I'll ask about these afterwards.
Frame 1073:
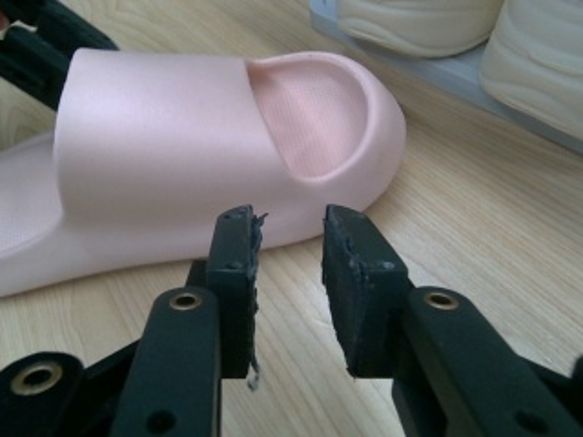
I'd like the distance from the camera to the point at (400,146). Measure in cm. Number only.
17.9

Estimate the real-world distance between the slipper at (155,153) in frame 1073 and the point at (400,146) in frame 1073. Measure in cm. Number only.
10.4

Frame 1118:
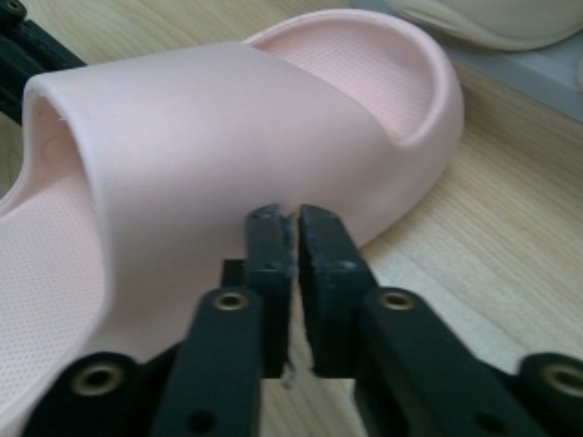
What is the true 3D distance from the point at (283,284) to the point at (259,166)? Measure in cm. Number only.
3.0

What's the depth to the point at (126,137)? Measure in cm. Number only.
9.0

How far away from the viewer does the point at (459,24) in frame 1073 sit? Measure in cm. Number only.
19.2

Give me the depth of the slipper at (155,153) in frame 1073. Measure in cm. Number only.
14.8

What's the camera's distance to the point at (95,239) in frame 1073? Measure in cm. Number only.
16.8

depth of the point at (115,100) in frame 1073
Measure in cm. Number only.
14.9

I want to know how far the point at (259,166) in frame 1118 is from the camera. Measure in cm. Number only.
9.1

